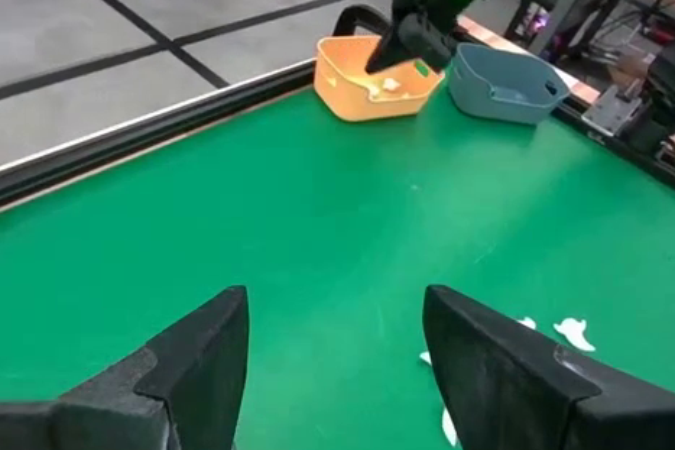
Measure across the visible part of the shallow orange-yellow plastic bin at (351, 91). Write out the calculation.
True size: about 16.8 cm
Edge pixels: (315, 78), (441, 78)
Size in the image = 441 - 315 = 126 px
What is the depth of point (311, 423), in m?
0.327
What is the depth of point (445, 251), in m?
0.471
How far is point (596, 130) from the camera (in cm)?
70.5
